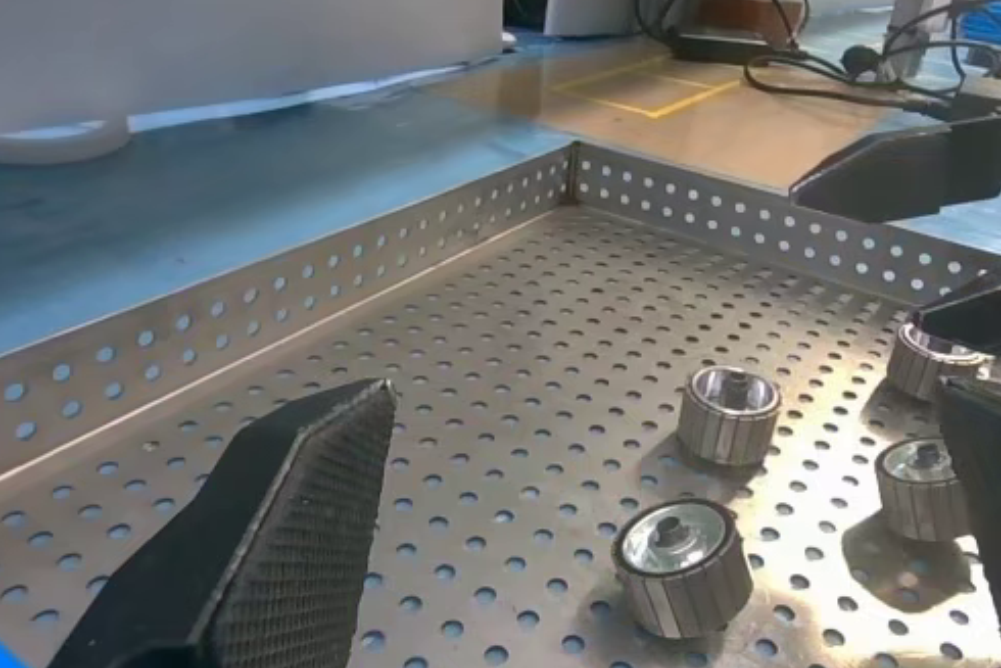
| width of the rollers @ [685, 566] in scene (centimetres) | 3.4 |
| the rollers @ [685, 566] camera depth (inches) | 8.2 |
